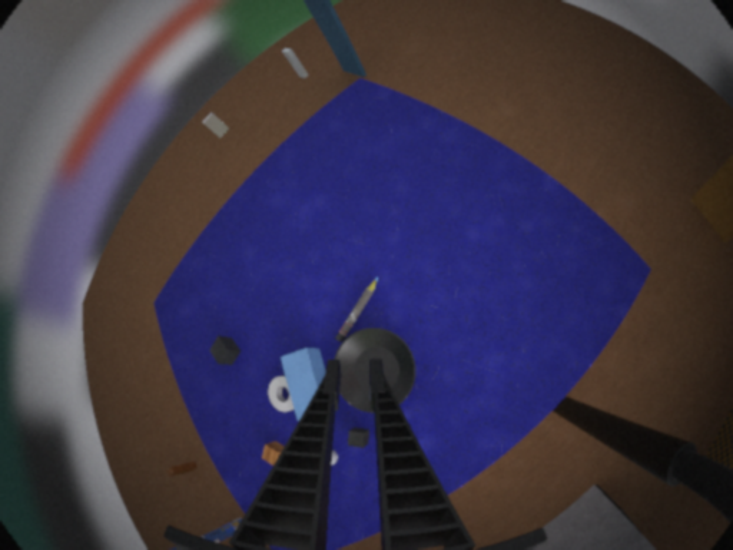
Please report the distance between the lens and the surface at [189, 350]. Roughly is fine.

about 61 cm

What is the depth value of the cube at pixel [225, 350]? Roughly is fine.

about 51 cm

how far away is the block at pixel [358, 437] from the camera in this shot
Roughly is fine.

about 39 cm

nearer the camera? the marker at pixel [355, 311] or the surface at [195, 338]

the marker at pixel [355, 311]

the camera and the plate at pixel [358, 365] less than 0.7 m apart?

yes

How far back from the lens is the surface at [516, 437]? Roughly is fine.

about 33 cm

